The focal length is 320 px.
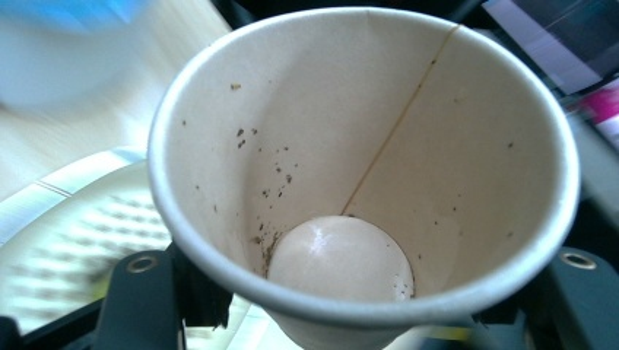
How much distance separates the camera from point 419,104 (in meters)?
0.10

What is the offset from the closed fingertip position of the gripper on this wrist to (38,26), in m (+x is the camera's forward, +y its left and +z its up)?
(0.138, 0.223, 0.124)

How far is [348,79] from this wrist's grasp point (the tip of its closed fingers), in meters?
0.04

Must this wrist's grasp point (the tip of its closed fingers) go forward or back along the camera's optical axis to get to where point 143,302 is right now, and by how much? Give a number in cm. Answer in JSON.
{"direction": "back", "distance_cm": 5.5}

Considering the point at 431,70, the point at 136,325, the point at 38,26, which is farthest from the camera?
the point at 38,26

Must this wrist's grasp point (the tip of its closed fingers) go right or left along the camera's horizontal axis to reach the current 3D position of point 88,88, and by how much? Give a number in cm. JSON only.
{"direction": "left", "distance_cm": 24.2}

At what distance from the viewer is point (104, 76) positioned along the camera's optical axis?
13.67 inches

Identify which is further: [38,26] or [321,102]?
[38,26]

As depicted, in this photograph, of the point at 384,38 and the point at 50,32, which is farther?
the point at 50,32

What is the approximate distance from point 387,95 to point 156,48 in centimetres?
46.3

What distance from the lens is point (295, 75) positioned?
0.328 feet

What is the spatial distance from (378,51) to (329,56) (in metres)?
0.01

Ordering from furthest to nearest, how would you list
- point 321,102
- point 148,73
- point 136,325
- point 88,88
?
point 148,73 → point 88,88 → point 321,102 → point 136,325

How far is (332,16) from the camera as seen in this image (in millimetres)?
91

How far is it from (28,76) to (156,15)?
0.922ft

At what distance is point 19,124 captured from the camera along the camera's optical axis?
0.31 m

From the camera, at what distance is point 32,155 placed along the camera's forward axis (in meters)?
0.30

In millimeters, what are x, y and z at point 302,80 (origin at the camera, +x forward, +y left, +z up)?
(103, 2, 31)

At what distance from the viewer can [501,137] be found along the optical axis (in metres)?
0.08

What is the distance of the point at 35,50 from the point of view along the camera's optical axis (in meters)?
0.27

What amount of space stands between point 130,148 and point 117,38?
0.12 metres

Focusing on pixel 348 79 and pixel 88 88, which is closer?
pixel 348 79

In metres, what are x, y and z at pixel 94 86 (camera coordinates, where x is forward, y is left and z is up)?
(0.340, 0.232, 0.095)

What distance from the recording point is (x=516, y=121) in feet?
0.24

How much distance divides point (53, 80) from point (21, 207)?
0.12 metres

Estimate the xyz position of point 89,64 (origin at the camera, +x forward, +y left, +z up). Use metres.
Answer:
(0.323, 0.225, 0.113)

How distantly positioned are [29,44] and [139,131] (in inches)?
5.15
